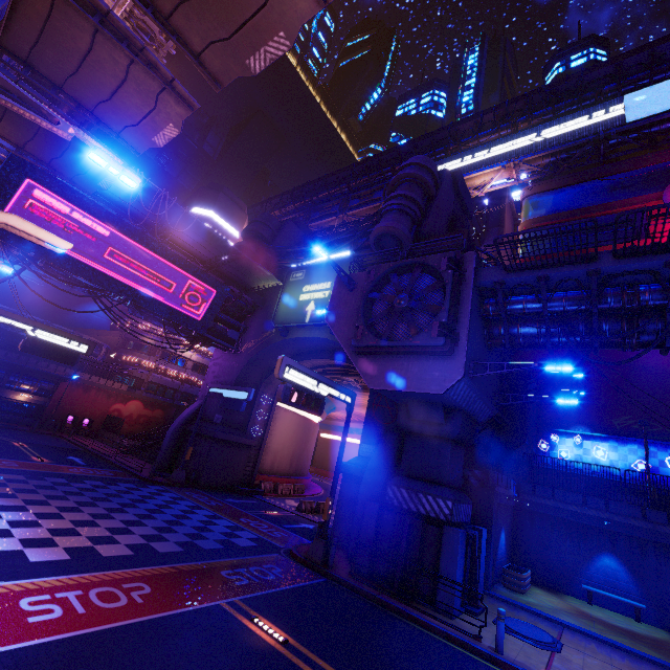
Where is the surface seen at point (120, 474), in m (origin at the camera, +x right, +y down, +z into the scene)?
(-14.62, 9.54, 22.88)

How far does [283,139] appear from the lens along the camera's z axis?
79.9 meters

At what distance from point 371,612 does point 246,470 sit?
20159mm

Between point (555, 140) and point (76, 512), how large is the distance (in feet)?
162

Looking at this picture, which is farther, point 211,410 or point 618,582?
point 211,410

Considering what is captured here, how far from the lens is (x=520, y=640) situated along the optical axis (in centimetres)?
1095

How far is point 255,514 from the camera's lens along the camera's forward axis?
20703mm

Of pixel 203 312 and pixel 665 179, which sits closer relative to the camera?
pixel 203 312

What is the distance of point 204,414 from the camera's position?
94.1ft

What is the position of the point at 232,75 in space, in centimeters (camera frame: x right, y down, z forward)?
(-264, -671, 867)

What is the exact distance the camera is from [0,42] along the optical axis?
916 cm

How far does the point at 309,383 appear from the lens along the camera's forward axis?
1381 centimetres

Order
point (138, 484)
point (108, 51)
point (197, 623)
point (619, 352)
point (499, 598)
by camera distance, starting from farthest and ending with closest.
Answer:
point (619, 352) > point (138, 484) > point (499, 598) > point (108, 51) > point (197, 623)

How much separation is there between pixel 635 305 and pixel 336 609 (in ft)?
46.2

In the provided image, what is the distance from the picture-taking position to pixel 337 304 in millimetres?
17469

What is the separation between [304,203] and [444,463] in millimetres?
55680

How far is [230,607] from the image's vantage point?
9.02 meters

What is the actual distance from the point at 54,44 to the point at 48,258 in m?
13.8

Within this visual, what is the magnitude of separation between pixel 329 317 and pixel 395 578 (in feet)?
37.7

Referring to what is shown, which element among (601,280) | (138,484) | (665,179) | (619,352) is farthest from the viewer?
(665,179)

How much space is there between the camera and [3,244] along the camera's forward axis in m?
18.5

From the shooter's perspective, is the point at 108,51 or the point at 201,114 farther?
the point at 201,114

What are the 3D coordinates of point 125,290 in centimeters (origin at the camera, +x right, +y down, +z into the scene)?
(-1383, -293, 2208)
